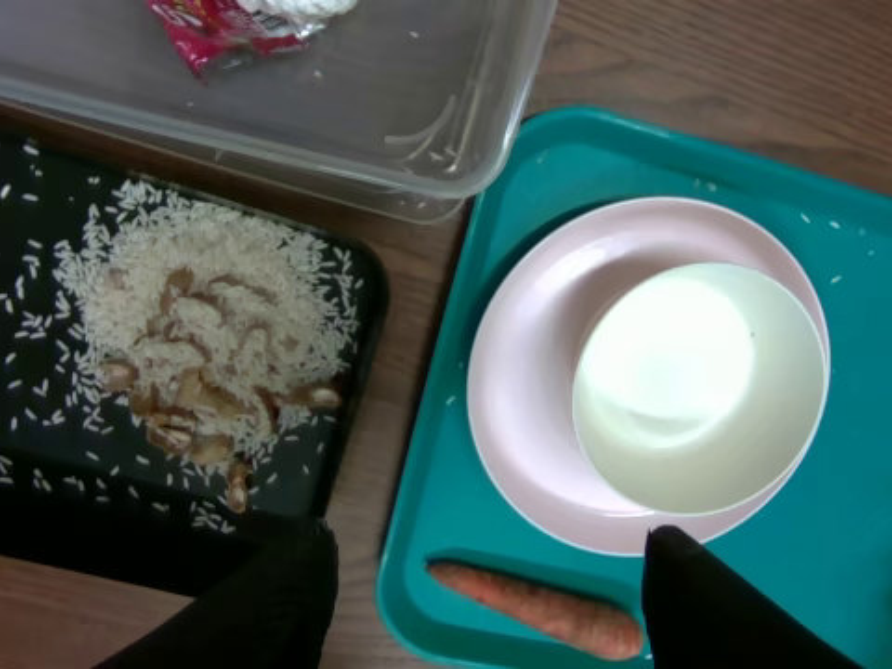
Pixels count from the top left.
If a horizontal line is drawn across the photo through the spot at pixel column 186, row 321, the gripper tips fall below it.
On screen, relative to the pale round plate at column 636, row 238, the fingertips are lower.
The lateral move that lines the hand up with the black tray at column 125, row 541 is 7.5 inches to the left.
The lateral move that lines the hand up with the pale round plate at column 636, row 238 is 2.8 inches to the right.
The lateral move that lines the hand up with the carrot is 2.1 inches to the right.
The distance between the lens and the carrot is 12.8 inches.
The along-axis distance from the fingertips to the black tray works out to 6.4 inches.
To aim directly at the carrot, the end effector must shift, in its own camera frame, down.
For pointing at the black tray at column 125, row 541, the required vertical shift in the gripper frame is down.
